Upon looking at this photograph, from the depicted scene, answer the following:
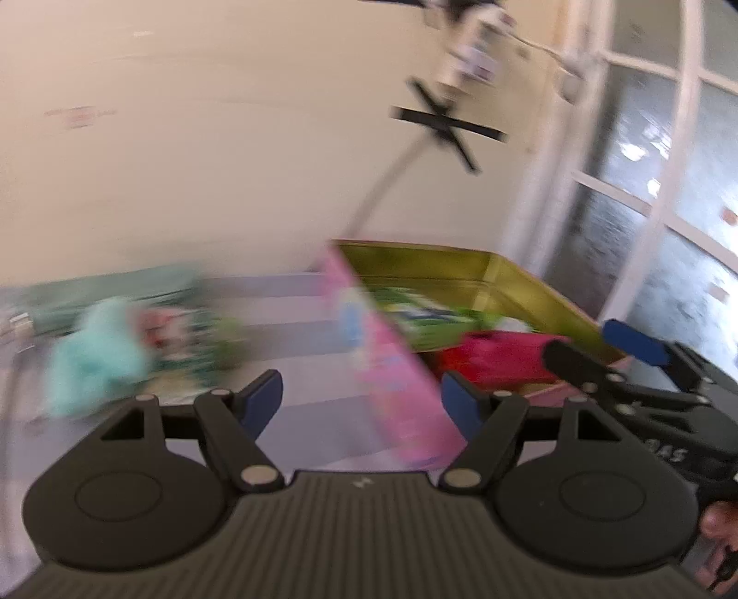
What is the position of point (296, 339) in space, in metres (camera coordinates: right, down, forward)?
(-0.069, 0.048, 0.361)

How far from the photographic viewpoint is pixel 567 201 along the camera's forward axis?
613 millimetres

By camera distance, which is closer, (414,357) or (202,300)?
(414,357)

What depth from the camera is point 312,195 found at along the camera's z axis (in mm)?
464

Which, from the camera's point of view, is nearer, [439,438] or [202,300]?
[439,438]

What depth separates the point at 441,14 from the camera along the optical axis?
1.269 feet

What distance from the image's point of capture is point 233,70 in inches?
12.91

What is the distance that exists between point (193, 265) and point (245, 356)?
194mm

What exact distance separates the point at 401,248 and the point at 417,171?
5.24 inches

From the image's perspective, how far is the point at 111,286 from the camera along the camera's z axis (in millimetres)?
278

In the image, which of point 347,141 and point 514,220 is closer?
point 347,141

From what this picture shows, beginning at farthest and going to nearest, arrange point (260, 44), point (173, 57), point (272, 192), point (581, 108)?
1. point (581, 108)
2. point (272, 192)
3. point (260, 44)
4. point (173, 57)

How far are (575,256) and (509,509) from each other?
28.31 inches

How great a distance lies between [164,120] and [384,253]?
35.3 cm

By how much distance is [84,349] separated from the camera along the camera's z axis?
7.49 inches

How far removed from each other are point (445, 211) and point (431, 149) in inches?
4.72

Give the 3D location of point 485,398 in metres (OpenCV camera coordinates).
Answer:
(0.040, 0.033, 0.101)

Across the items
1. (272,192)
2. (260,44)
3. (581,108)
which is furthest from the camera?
(581,108)

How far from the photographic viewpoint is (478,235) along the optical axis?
0.658 m

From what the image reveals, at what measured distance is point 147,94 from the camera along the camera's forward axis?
0.294 metres

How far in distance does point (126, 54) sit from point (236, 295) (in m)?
0.345

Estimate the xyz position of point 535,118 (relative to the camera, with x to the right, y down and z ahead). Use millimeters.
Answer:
(355, -360, 570)

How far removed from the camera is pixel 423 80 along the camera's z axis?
0.438m
